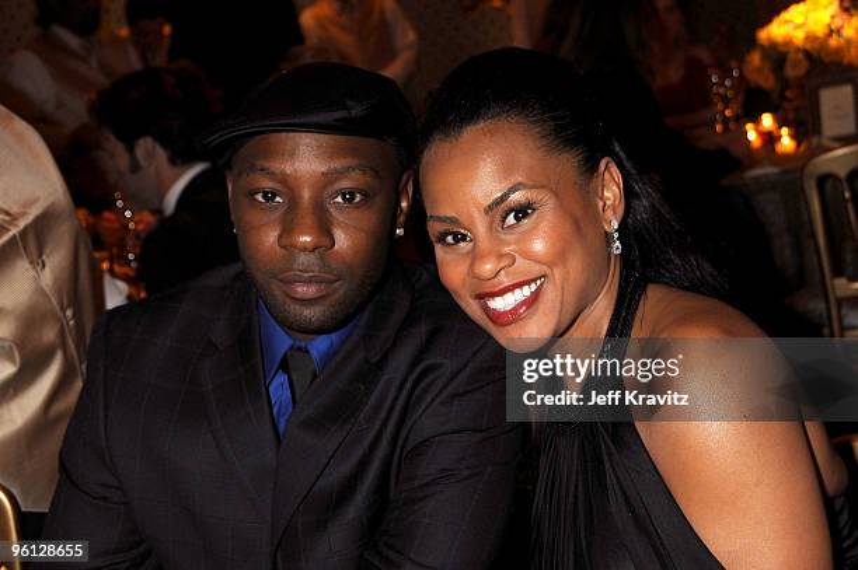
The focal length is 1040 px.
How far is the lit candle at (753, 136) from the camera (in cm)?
445.7
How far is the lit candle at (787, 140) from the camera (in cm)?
436.3
